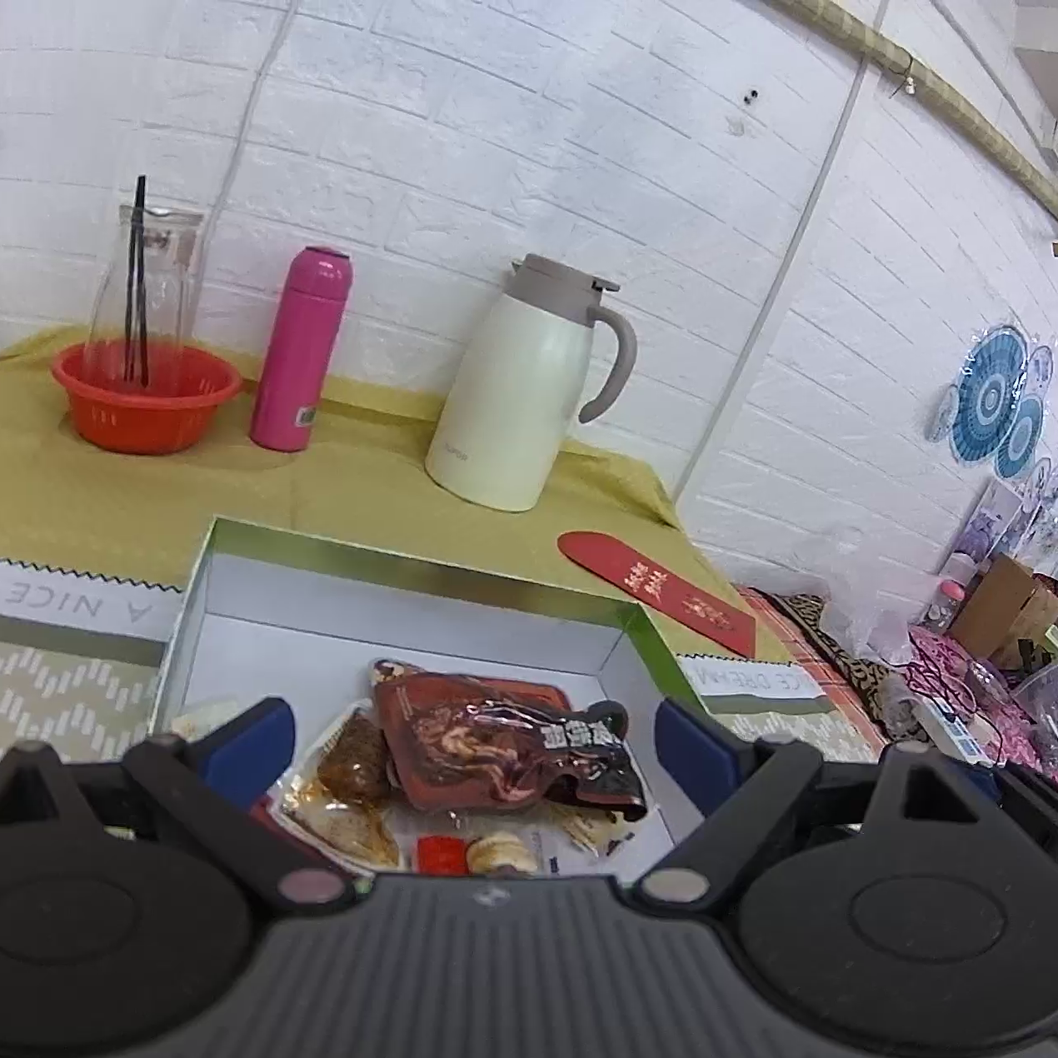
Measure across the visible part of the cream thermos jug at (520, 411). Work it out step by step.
True size ≈ 26.1 cm
Edge pixels: (471, 501), (595, 276)
Size in pixels = √((595 − 471)² + (501 − 276)²) = 257 px
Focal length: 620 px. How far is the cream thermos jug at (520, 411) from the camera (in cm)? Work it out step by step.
Distance = focal length × true size / size in pixels = 620 × 26.1 / 257 = 63.0 cm
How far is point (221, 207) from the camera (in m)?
0.51
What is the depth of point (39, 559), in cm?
31.9
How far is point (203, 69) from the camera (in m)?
0.42
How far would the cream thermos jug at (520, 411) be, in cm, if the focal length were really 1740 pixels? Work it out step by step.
Distance = focal length × true size / size in pixels = 1740 × 26.1 / 257 = 176.7 cm
